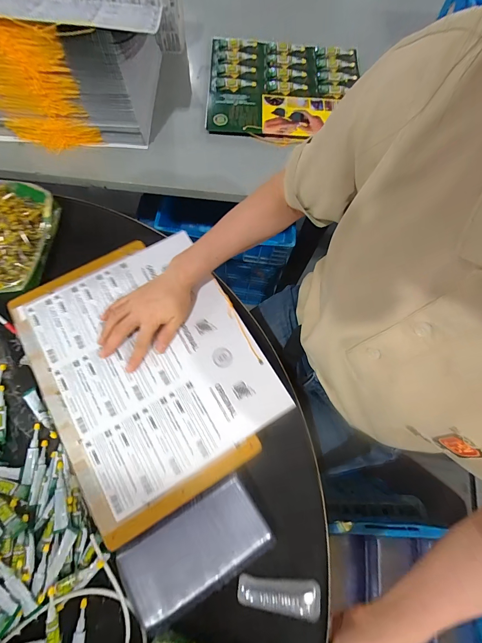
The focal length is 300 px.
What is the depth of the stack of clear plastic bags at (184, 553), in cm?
40.7
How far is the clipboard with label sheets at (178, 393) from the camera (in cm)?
46.3
